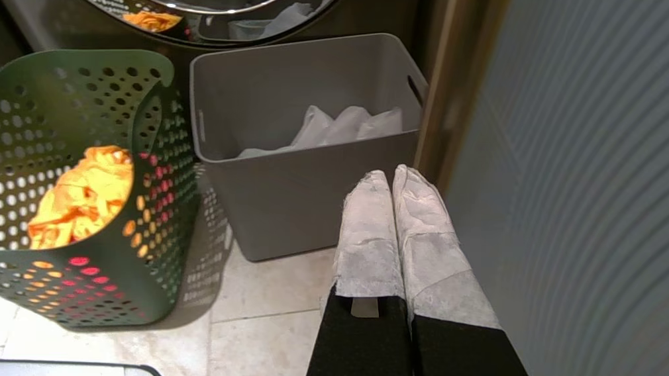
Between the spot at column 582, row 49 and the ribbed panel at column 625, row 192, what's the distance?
0.106 m
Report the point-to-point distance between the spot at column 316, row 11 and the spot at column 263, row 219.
0.360 m
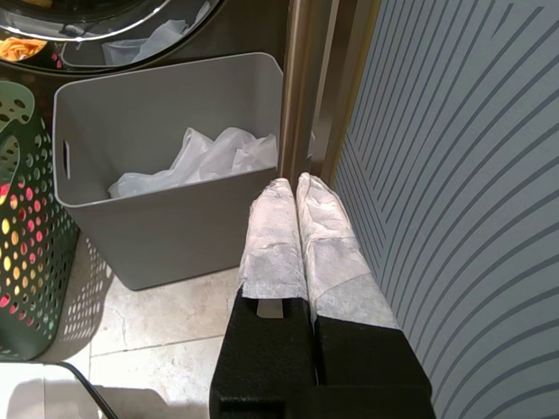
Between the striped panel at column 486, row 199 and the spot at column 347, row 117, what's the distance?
0.203 m
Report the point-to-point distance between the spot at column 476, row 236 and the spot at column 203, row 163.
0.602 m
